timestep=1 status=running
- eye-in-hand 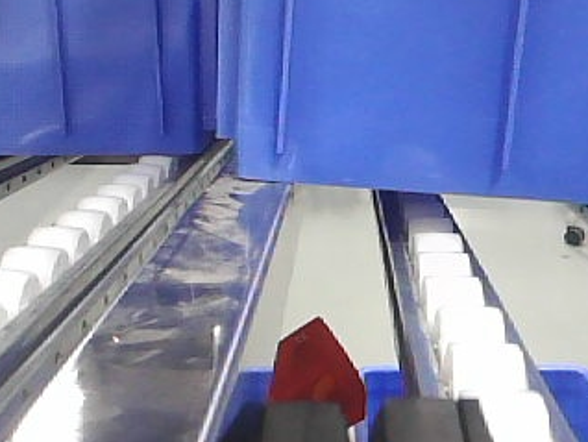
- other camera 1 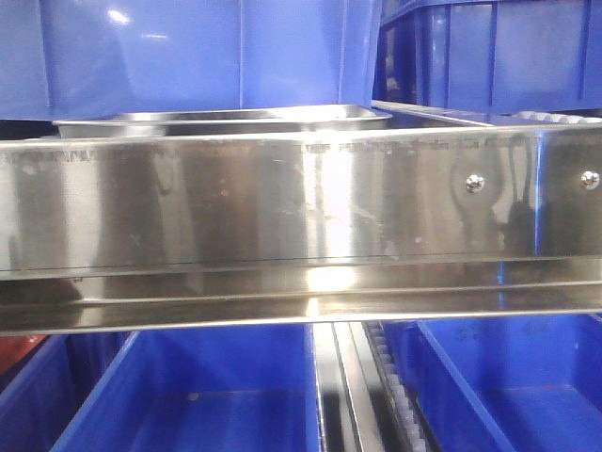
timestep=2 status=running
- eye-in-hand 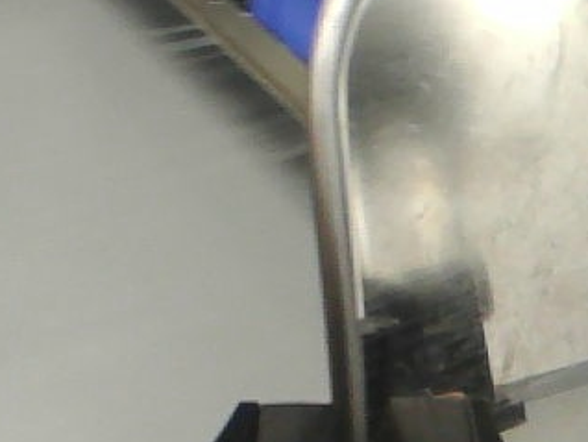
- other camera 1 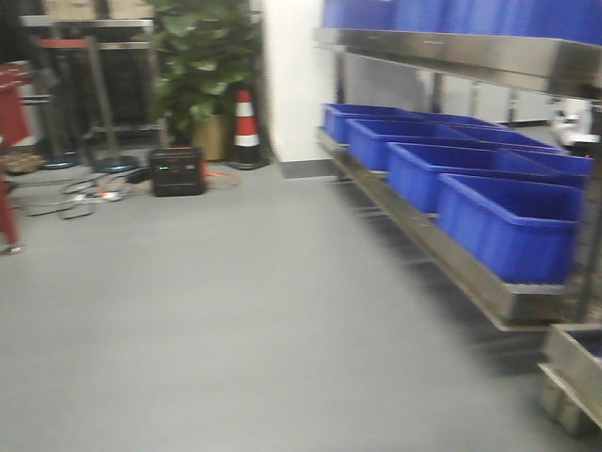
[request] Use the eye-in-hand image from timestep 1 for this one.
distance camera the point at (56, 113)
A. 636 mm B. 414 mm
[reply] A
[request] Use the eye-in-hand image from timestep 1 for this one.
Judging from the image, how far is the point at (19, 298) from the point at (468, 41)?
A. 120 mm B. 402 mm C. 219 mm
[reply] C
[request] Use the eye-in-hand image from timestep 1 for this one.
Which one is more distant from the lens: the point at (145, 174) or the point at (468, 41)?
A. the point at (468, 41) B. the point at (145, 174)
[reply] B
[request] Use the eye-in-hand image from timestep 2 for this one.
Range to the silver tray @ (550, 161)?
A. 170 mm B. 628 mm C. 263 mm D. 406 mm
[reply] A
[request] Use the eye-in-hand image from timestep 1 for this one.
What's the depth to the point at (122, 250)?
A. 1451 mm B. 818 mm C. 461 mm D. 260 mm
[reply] C
